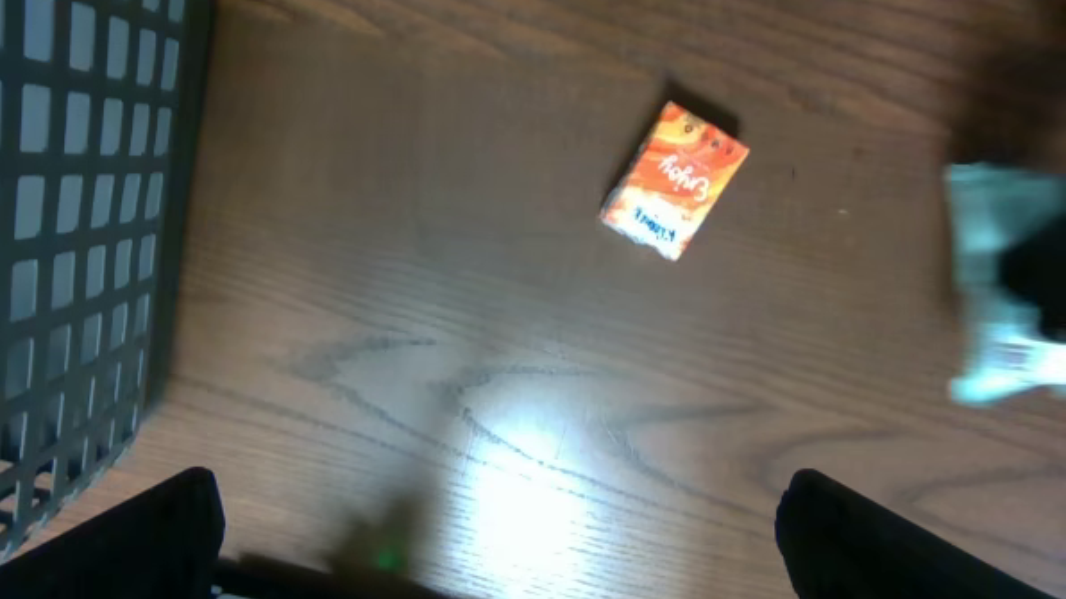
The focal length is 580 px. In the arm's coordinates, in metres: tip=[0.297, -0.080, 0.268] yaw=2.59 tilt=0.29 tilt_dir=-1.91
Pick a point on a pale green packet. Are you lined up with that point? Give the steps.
Pale green packet: at (1007, 199)
Where the gripper would land: (524, 273)
Offset right in the picture ~ 0.244 m
Offset up in the picture ~ 0.050 m
Picture right, in the arm's axes = (cos(yaw), sin(yaw)) = (cos(2.59), sin(2.59)) = (-0.852, 0.524)
Picture up, in the arm's axes = (-sin(yaw), cos(yaw)) = (-0.524, -0.852)
Move = offset right * picture right + offset up * picture up = 0.244 * (-0.852, 0.524) + 0.050 * (-0.524, -0.852) = (-0.234, 0.085) m
Target = tip + move = (0.297, -0.080) + (-0.234, 0.085) = (0.063, 0.005) m
Distance to move = sqrt((-0.234)**2 + 0.085**2) = 0.249 m
Lined up (within 0.02 m)? 0.249 >= 0.02, so no
